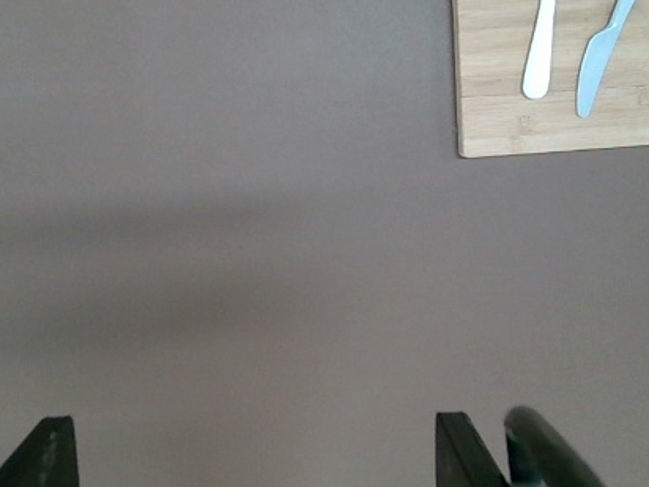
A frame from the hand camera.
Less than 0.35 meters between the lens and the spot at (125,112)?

no

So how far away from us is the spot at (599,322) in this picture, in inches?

24.2 inches

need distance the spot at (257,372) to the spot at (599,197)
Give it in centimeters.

37.0 centimeters

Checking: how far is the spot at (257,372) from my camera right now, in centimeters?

60.9 centimeters

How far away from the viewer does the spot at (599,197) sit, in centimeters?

58.8 centimeters

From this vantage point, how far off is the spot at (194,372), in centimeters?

60.6 centimeters

